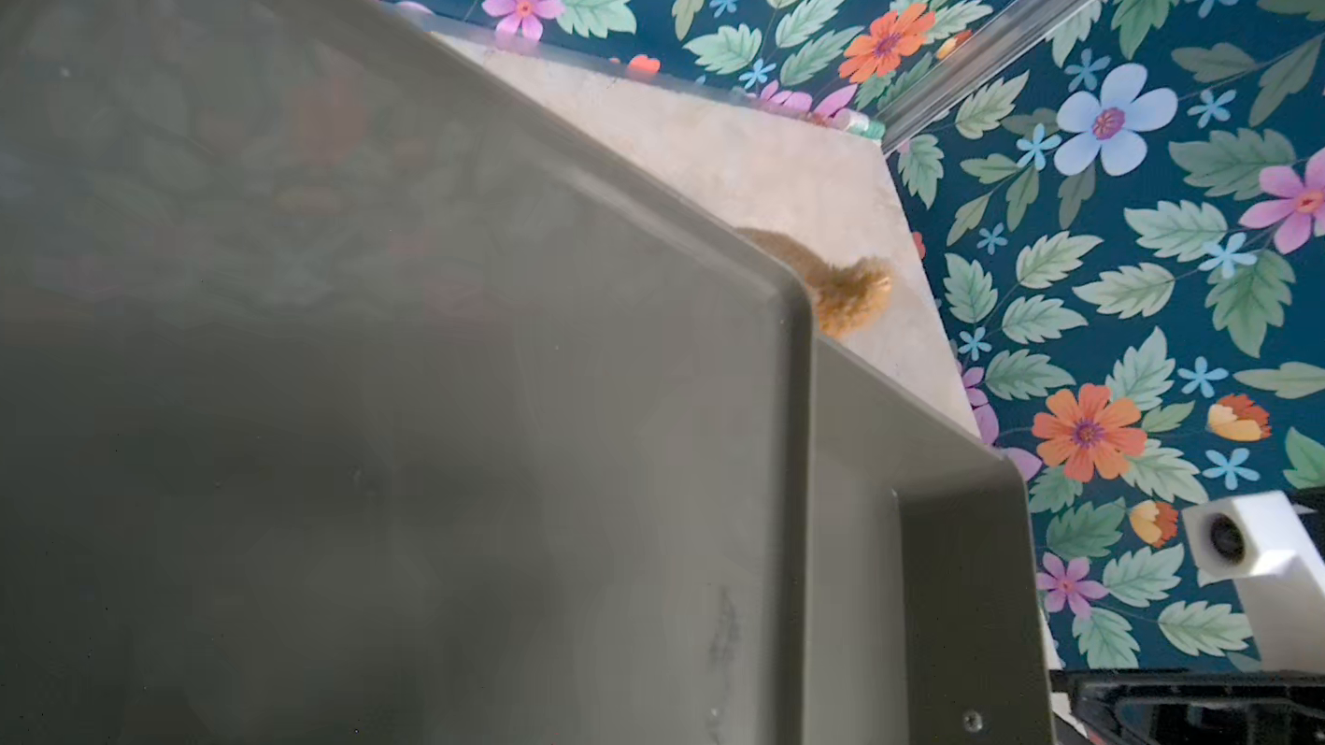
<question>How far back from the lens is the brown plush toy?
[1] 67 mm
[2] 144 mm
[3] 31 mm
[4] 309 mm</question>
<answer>4</answer>
